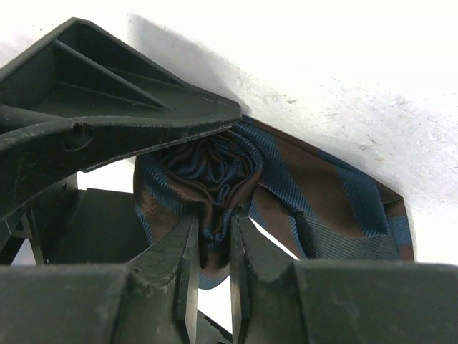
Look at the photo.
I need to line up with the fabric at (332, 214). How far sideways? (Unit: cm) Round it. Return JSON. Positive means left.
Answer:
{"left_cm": -6}
